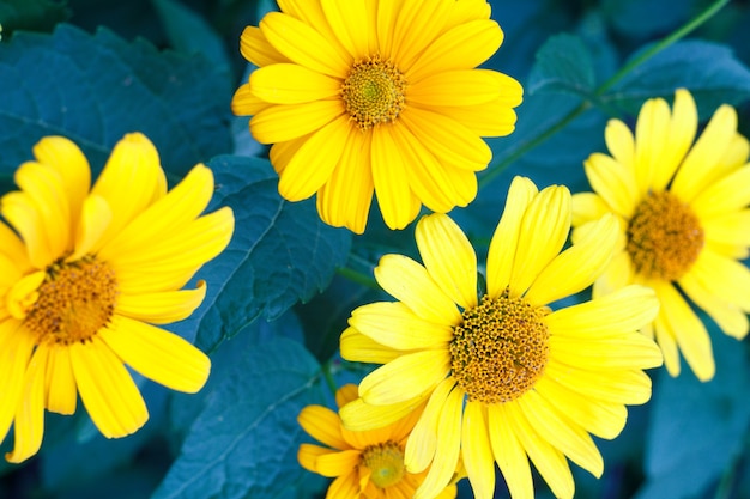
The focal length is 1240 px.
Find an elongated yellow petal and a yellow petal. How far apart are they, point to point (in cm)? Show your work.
Elongated yellow petal: at (30, 409), depth ≈ 22.1 cm
Yellow petal: at (508, 236), depth ≈ 23.9 cm
Gap across the image ≈ 9.3 cm
Depth gap = 23.9 - 22.1 = 1.8 cm
Distance = √(gap across the image² + depth gap²) = √(9.3² + 1.8²) = 9.5 cm
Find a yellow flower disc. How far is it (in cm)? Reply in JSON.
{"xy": [500, 350], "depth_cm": 24.1}
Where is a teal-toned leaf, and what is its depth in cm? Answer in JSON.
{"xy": [261, 254], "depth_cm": 24.2}
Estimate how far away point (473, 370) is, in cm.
24.0
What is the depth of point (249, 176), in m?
0.249
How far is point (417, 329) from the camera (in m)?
0.234
